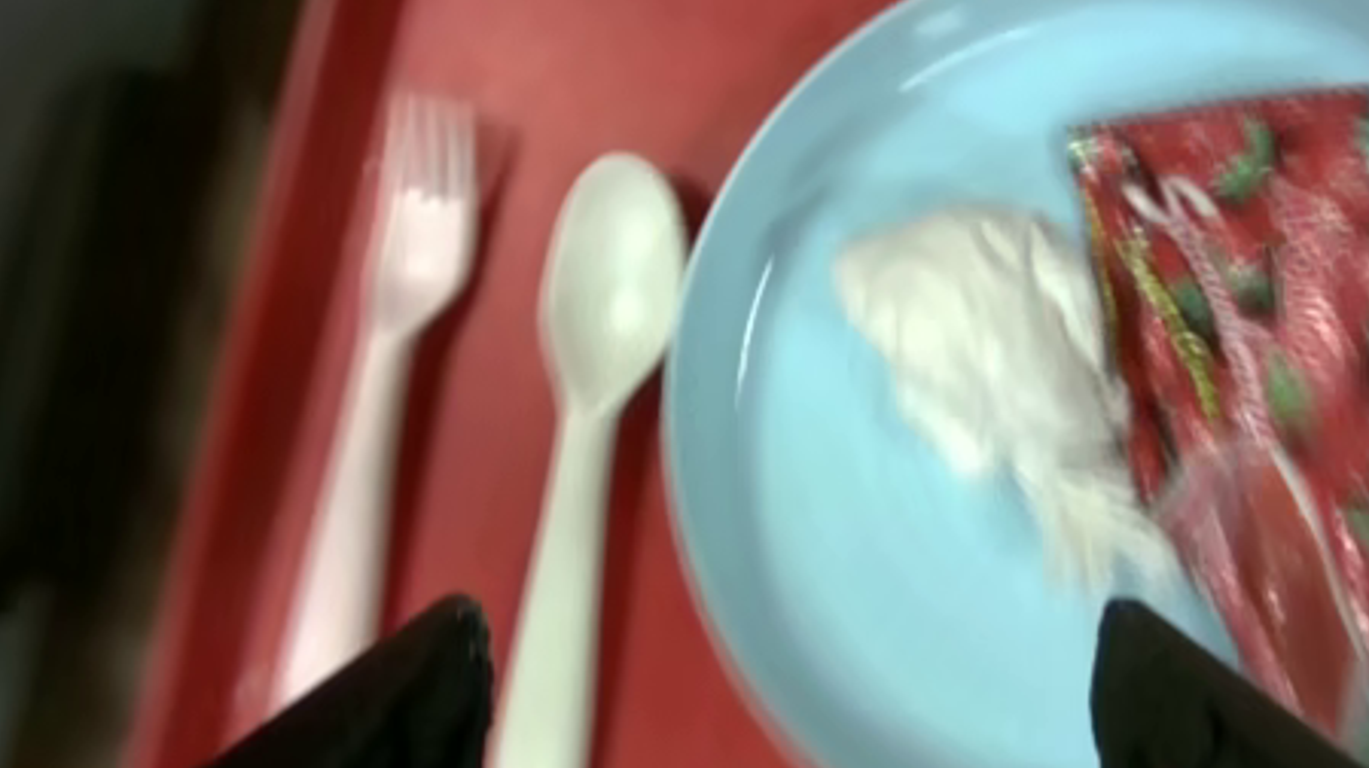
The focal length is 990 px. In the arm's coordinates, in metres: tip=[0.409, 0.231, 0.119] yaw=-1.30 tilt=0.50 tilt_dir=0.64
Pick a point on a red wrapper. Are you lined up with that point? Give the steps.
Red wrapper: at (1236, 190)
Where the gripper would land: (902, 461)
Gap right in the image ≈ 0.066 m
Gap up in the image ≈ 0.057 m
Image right, in the arm's axes = (cos(yaw), sin(yaw)) = (cos(-1.30), sin(-1.30)) = (0.267, -0.964)
Image up, in the arm's axes = (-sin(yaw), cos(yaw)) = (0.964, 0.267)
Move = gap right * image right + gap up * image up = 0.066 * (0.267, -0.964) + 0.057 * (0.964, 0.267) = (0.073, -0.048) m
Goal = tip + move = (0.409, 0.231) + (0.073, -0.048) = (0.482, 0.183) m
Length of the move = sqrt(0.073^2 + (-0.048)^2) = 0.087 m
Lined up (within 0.02 m)? 0.087 >= 0.02, so no
